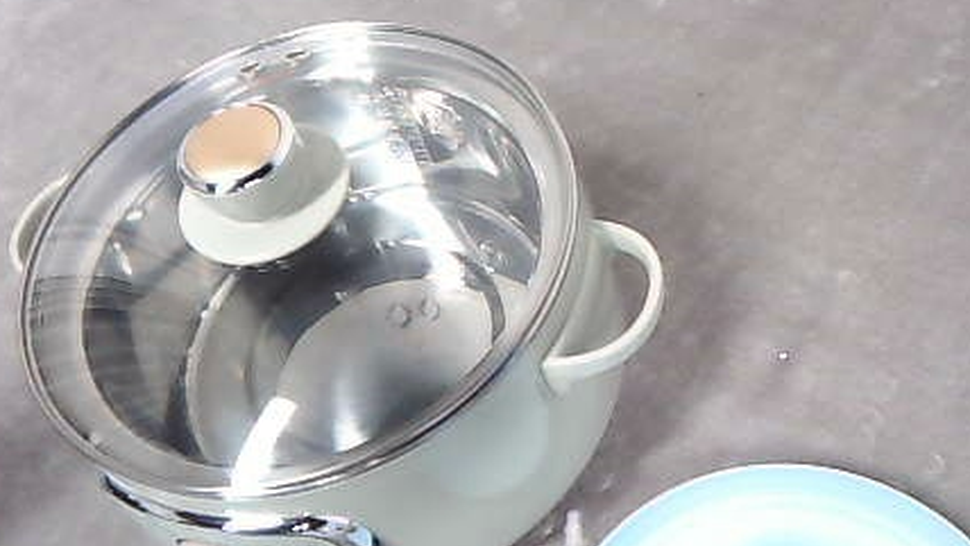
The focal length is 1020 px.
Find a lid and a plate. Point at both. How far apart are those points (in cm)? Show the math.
Lid: pixel (300, 343), depth ≈ 53.5 cm
Plate: pixel (742, 540), depth ≈ 46.1 cm
Gap across the image ≈ 23.7 cm
Depth gap = 53.5 - 46.1 = 7.4 cm
Total distance = sqrt(gap across the image^2 + depth gap^2) = sqrt(23.7^2 + 7.4^2) = 24.8 cm
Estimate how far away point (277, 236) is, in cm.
39.1
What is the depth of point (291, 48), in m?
0.460
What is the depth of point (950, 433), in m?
0.476
